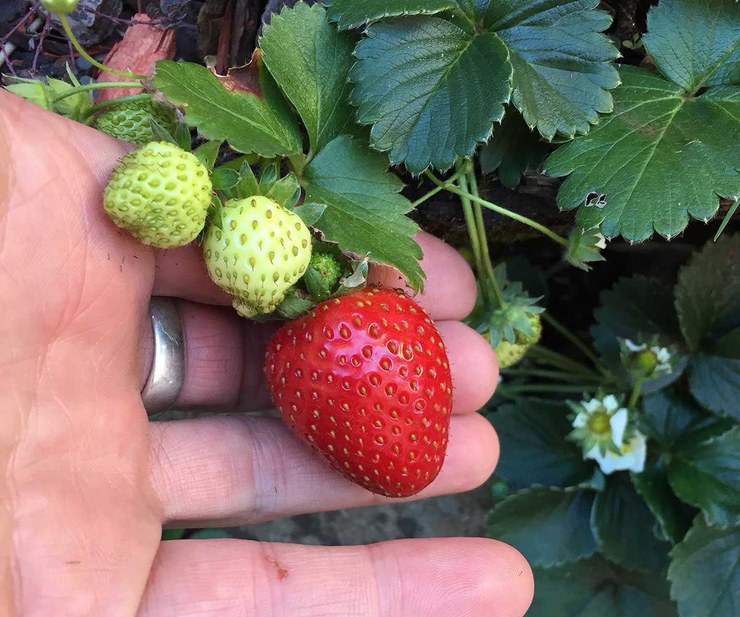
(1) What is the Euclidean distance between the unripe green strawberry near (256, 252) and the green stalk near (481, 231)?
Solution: approx. 60 millimeters
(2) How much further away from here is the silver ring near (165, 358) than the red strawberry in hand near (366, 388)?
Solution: approx. 30 millimeters
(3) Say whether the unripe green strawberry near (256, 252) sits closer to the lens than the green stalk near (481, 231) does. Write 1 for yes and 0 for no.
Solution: 1
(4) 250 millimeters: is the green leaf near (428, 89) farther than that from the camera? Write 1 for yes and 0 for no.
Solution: 0
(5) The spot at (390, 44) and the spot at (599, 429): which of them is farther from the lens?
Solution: the spot at (599, 429)
